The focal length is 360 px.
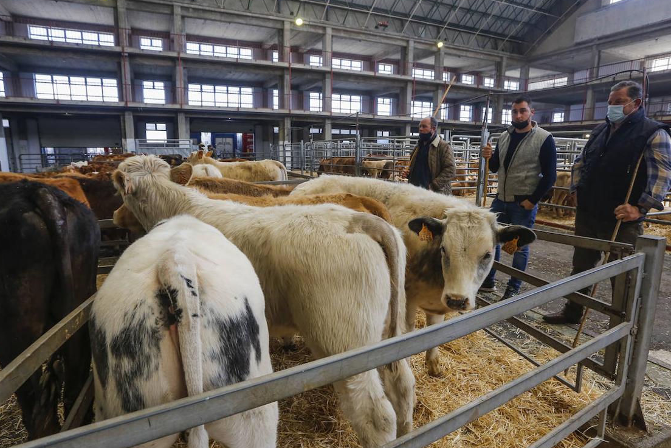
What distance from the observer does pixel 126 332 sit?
1.26 metres

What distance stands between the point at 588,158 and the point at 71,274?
15.3 ft

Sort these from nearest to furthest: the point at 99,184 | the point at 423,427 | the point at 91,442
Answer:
1. the point at 91,442
2. the point at 423,427
3. the point at 99,184

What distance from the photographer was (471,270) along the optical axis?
2.83 metres

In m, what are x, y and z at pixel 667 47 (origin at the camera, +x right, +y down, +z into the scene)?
(25.06, -13.29, 26.58)

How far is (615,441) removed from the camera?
2225 mm

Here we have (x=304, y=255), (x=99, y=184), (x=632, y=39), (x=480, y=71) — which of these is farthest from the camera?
(x=480, y=71)

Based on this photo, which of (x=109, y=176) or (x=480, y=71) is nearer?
(x=109, y=176)

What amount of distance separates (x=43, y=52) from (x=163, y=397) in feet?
83.5

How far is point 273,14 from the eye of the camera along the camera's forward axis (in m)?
23.9

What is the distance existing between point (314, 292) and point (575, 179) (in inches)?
137

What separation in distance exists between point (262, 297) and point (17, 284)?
1525 millimetres

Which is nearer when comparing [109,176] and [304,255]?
[304,255]

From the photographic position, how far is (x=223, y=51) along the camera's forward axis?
1144 inches

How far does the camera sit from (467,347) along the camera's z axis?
142 inches

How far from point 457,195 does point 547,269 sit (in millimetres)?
7550

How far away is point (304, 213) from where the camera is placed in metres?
2.34

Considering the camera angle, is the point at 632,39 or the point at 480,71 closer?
the point at 632,39

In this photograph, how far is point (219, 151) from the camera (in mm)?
31272

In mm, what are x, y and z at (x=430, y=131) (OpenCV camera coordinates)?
(1521, -1473, 5746)

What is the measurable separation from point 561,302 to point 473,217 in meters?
2.60

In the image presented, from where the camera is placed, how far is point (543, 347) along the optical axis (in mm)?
3531

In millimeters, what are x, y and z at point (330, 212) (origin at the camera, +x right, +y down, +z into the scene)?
(-31, -76, 2346)
